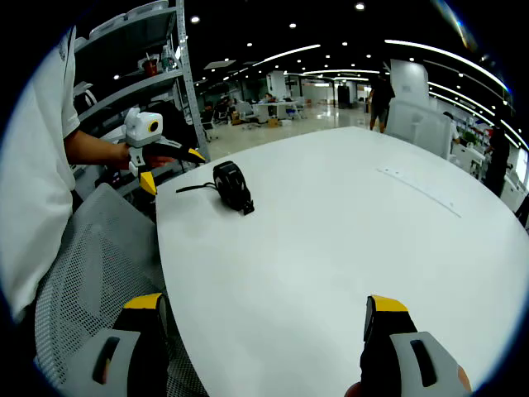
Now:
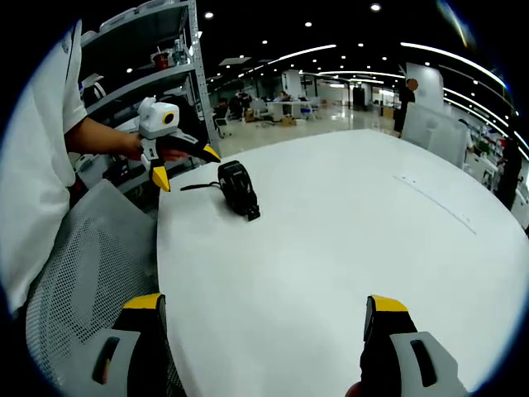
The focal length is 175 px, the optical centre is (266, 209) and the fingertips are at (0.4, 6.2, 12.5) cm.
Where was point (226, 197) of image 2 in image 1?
[222, 195]
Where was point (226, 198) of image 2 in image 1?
[222, 197]
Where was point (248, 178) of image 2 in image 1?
[242, 176]
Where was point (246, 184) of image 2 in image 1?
[241, 182]
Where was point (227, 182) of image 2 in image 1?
[223, 181]
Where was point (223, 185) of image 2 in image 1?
[219, 184]
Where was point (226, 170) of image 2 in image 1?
[222, 170]
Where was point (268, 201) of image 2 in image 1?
[261, 198]
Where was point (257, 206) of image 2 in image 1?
[251, 201]
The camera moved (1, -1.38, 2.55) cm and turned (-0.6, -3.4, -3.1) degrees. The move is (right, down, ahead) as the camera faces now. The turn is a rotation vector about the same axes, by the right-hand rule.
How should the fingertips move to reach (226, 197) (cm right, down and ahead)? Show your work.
In image 1: (222, 195)
Lens distortion: small
Without the rotation = (222, 195) rotated by (0.6, 3.4, 3.1) degrees = (234, 191)
Disparity in x = 234 - 226 = 8 px, too small to triangulate
Estimated depth: about 34.8 cm
Right of the camera = (x - centre x) * depth / focal length = (226 - 266) * 34.8 / 175 = -8.0 cm
Down from the camera = (y - centre y) * depth / focal length = (197 - 209) * 34.8 / 175 = -2.4 cm
Offset = (right, down, depth) - fingertips = (-8.0, -2.4, 34.8) - (0.4, 6.2, 12.5) = (-8.4, -8.6, 22.3) cm
Would closing now pinch that exact spot? no
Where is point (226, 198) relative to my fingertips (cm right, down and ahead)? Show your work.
In image 1: (222, 197)
Lens distortion: small
Without the rotation = (222, 197) rotated by (0.6, 3.4, 3.1) degrees = (234, 193)
Disparity in x = 234 - 226 = 8 px, too small to triangulate
Estimated depth: about 35.7 cm
Right of the camera: about -8.3 cm
Down from the camera: about -2.1 cm
Offset = (right, down, depth) - fingertips = (-8.3, -2.1, 35.7) - (0.4, 6.2, 12.5) = (-8.7, -8.3, 23.2) cm
Would closing now pinch that exact spot? no
